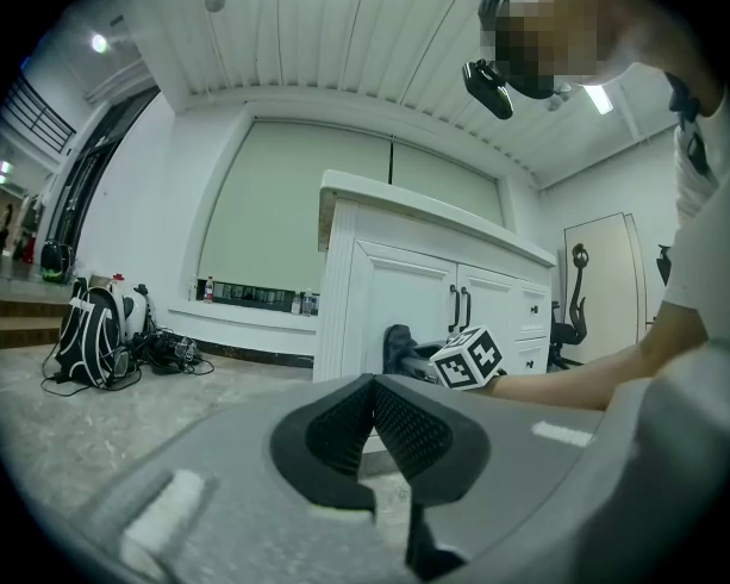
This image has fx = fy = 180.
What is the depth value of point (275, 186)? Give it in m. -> 1.443 m from the camera.
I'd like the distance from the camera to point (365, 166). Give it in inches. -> Estimated at 64.4 in.
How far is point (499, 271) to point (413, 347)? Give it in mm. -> Straight line: 389 mm.
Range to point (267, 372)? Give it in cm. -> 107.5 cm.
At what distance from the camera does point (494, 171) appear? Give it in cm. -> Depth: 193.0 cm.
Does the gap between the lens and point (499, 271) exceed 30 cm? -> Yes
